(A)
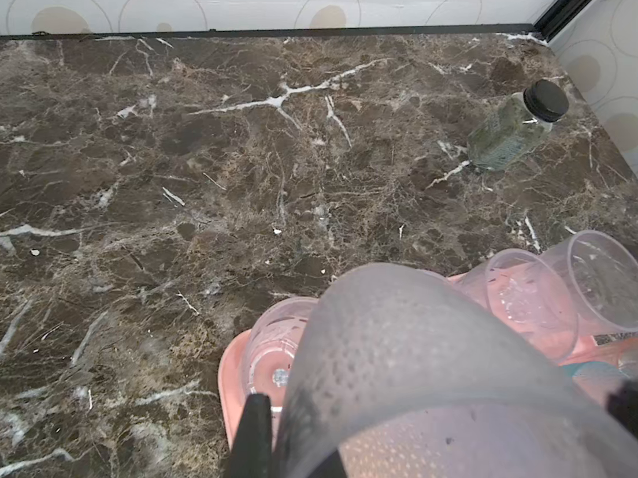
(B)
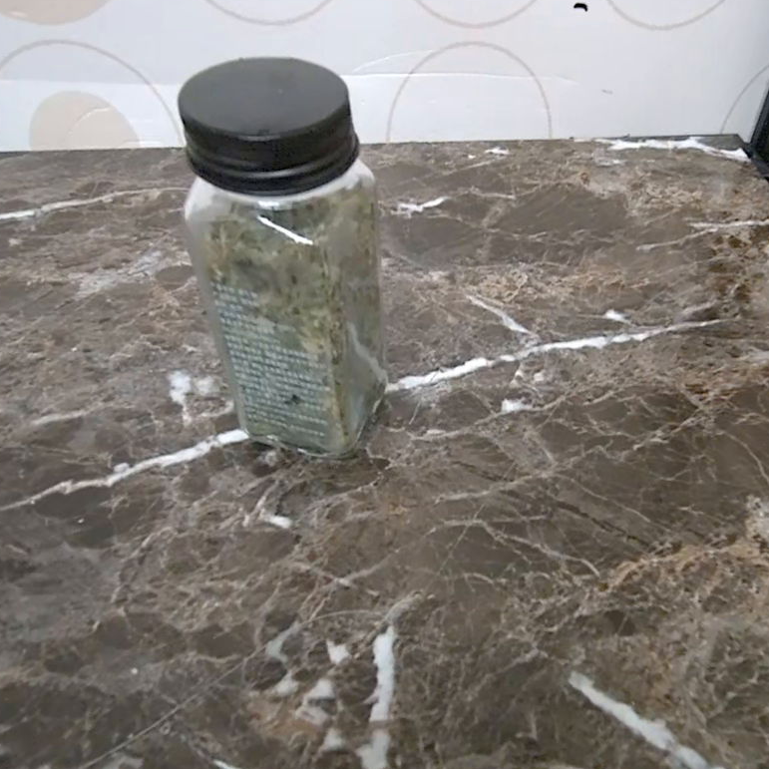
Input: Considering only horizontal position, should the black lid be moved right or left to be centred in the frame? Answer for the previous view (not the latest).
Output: left
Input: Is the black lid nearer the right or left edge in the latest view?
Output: left
